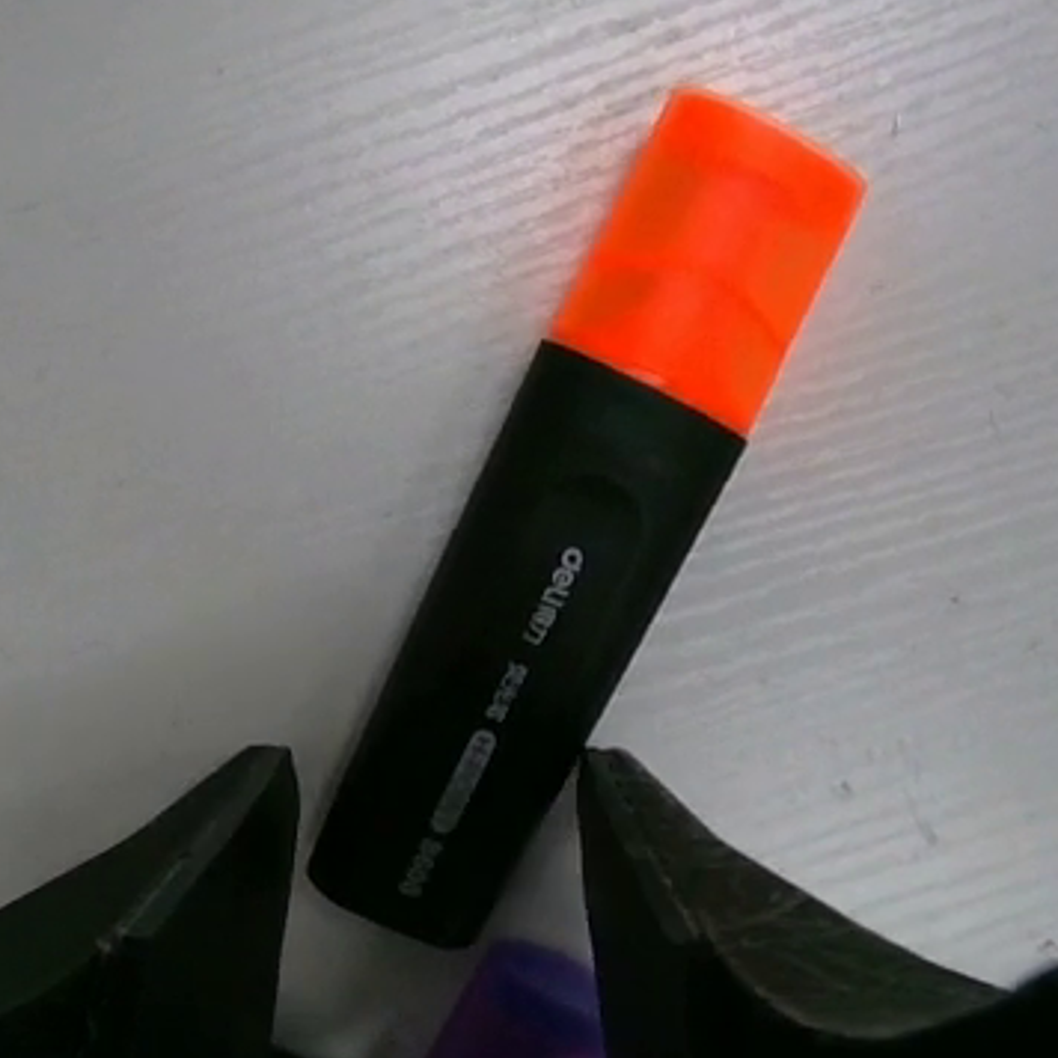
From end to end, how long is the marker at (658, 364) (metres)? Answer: 0.103 metres or so.
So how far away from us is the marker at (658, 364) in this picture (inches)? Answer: Around 5.1 inches.
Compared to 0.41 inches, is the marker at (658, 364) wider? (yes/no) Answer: Yes.
